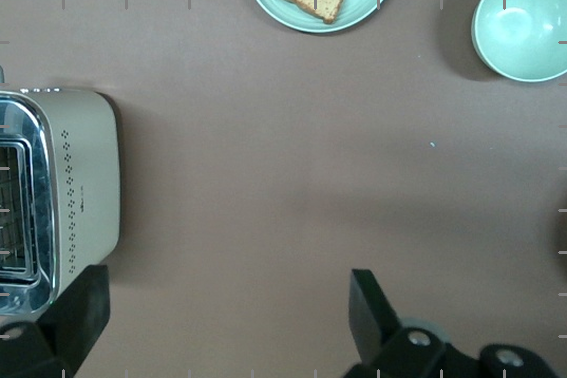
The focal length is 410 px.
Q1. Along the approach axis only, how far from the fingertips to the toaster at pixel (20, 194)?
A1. 10.6 inches

